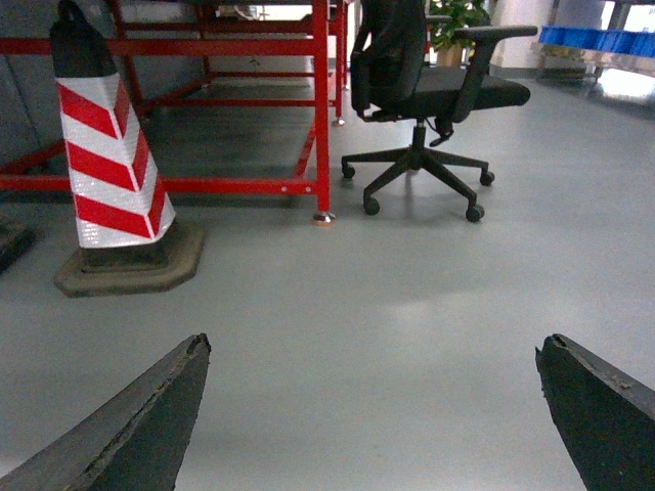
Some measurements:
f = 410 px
**Question:** In the actual world, pixel (141, 392) is how far from pixel (317, 141) in centimeters? Digits only.
**Answer:** 126.8

**Question:** In the actual world, pixel (156, 370) is how far from pixel (73, 26) in centimeters? Digits only.
**Answer:** 111.9

**Question:** In the actual world, pixel (355, 62) is how far from pixel (183, 327) in centimeters? Digits only.
**Answer:** 102.4

**Question:** How far away from the viewer does pixel (73, 26) sit in centimeters? Digits only.
**Answer:** 90.8

**Question:** what depth is pixel (156, 370) at
[centimeters] Digits only.
**Answer:** 8.5

**Question:** camera to pixel (559, 326) distance pls
[centimeters] Digits only.
**Answer:** 97.5

